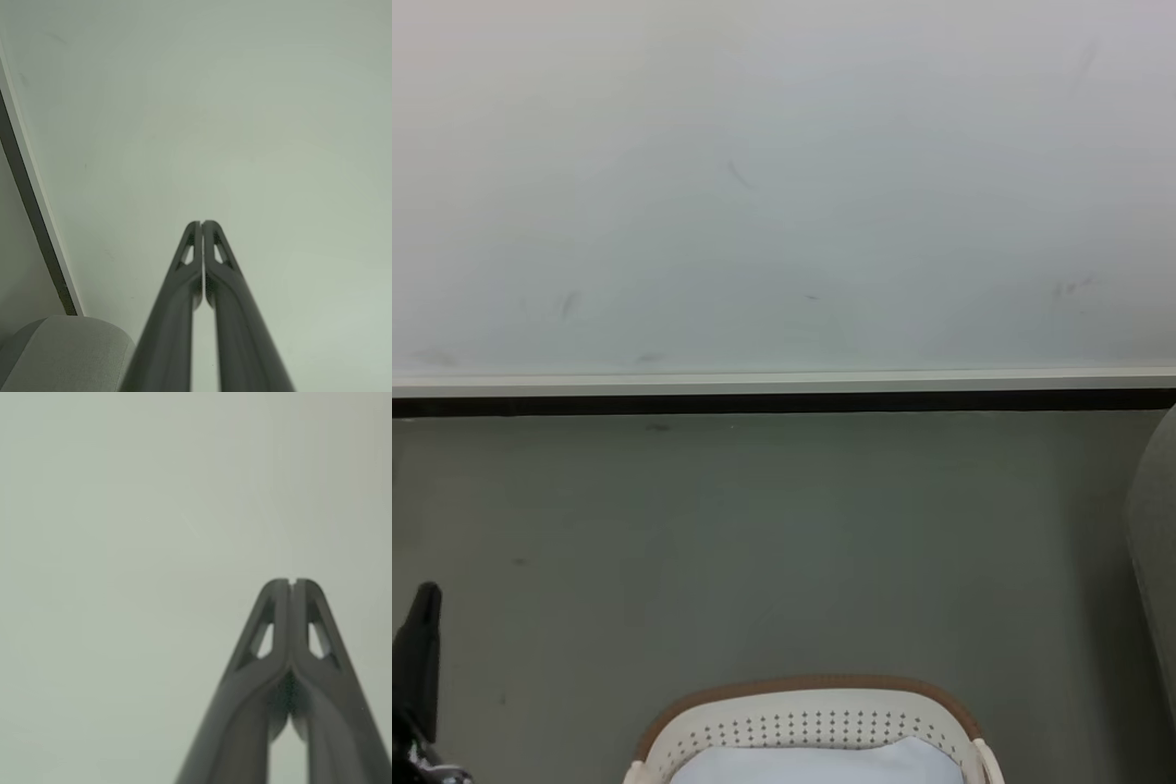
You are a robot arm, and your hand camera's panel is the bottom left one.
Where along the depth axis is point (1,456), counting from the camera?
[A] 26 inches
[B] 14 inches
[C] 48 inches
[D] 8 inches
[A] 26 inches
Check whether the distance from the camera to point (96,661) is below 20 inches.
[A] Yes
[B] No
[B] No
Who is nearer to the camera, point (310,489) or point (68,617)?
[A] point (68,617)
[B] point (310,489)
[B] point (310,489)
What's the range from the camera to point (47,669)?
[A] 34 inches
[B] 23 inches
[A] 34 inches
